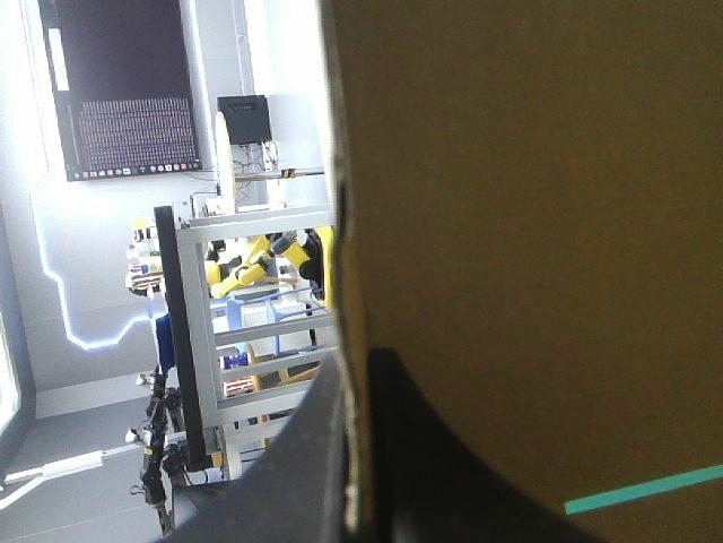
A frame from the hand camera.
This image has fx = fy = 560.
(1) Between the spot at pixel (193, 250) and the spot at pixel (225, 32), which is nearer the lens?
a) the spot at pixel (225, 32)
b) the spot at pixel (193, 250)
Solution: b
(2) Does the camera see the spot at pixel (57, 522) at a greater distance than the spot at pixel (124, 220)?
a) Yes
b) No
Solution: b
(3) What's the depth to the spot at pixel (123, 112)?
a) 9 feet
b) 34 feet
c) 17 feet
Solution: c
